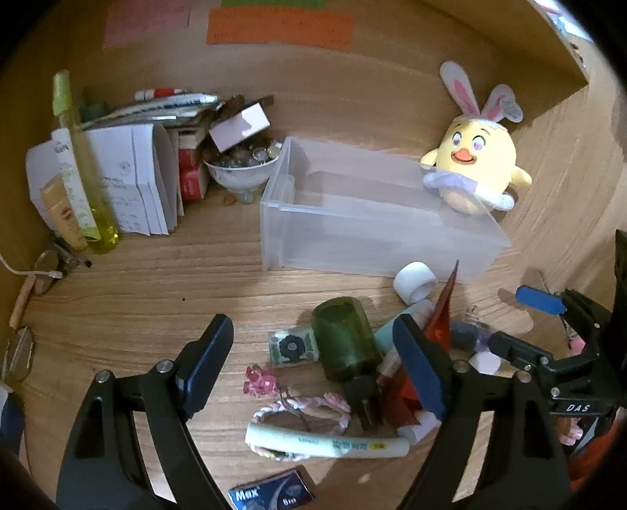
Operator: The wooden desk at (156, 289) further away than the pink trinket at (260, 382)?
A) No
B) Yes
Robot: B
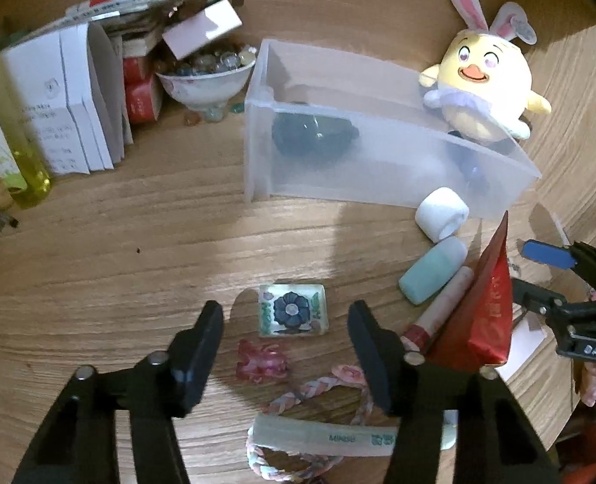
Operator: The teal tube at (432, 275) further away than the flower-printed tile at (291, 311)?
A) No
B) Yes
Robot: B
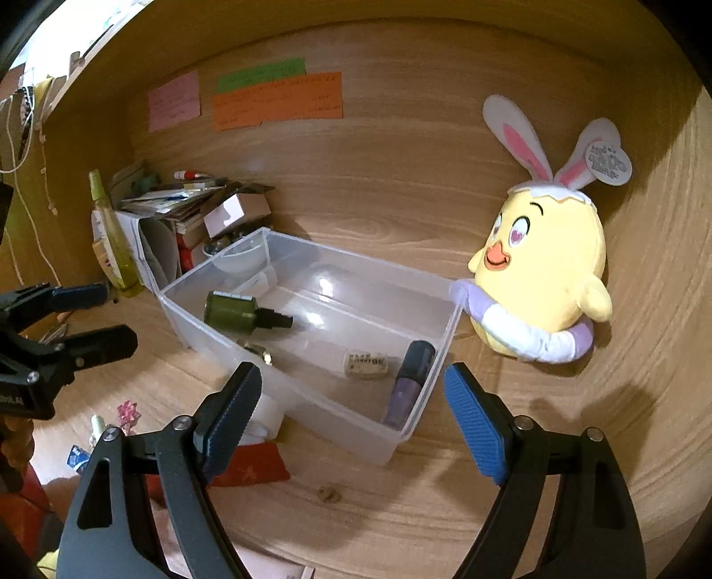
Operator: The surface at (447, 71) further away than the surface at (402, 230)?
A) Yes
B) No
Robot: B
